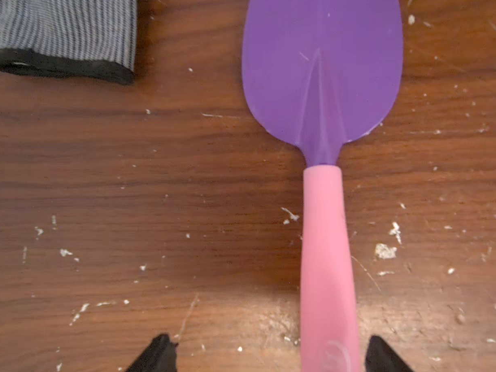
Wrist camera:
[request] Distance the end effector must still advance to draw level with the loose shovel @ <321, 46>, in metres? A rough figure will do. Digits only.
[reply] 0.07
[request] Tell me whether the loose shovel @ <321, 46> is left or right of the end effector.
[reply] right
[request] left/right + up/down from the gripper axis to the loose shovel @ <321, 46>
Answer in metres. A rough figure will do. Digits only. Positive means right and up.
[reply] 0.03, 0.08
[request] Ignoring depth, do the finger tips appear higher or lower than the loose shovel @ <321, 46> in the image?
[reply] lower
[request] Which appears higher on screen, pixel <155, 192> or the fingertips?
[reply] pixel <155, 192>
